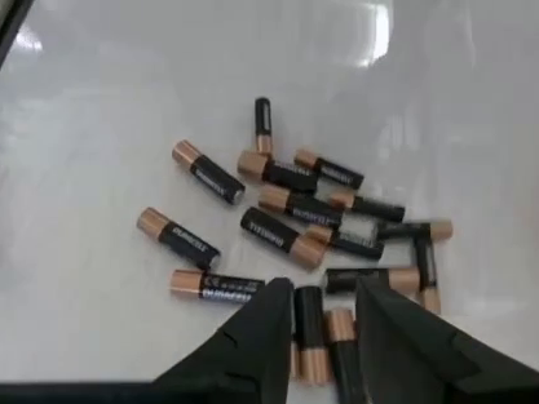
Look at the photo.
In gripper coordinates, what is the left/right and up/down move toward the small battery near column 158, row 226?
Left: 7.8 cm / down: 2.2 cm

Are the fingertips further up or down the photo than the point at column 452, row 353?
Up

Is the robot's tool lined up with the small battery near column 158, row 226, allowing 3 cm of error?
No

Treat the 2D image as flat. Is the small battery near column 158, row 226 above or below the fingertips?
Above

